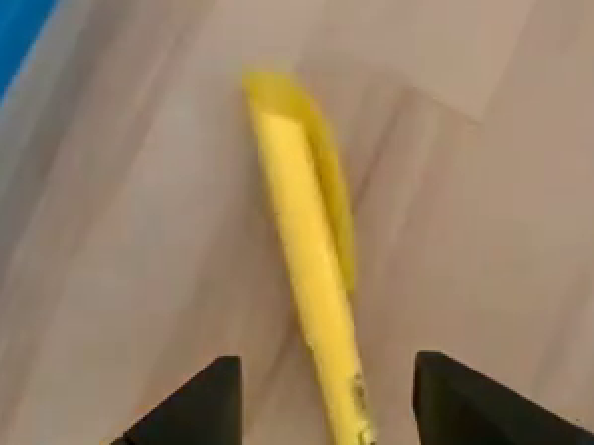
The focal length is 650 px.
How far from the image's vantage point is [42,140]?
137 mm

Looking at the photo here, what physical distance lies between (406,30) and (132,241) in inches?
3.14

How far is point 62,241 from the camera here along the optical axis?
0.450 feet

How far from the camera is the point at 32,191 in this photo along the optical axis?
0.447ft

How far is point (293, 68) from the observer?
0.15 meters

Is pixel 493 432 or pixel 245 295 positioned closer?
pixel 493 432

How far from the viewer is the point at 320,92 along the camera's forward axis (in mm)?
149

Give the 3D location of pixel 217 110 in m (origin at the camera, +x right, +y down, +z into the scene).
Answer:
(-0.018, -0.025, 0.145)

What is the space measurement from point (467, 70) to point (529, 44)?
0.056 ft

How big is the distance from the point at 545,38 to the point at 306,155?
69 mm

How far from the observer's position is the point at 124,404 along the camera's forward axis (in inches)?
5.47

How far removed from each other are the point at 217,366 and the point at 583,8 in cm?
12.8

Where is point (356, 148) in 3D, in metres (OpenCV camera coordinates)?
(0.013, -0.017, 0.151)

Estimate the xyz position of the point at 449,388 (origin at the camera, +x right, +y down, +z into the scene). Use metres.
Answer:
(0.021, 0.023, 0.090)

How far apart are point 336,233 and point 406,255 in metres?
0.02

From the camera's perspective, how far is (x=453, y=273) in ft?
0.51

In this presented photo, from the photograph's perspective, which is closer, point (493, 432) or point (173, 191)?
point (493, 432)

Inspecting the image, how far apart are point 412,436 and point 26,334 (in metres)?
0.09

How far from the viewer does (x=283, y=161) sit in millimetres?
136

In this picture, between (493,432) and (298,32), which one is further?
(298,32)

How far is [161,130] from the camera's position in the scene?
14.2 centimetres
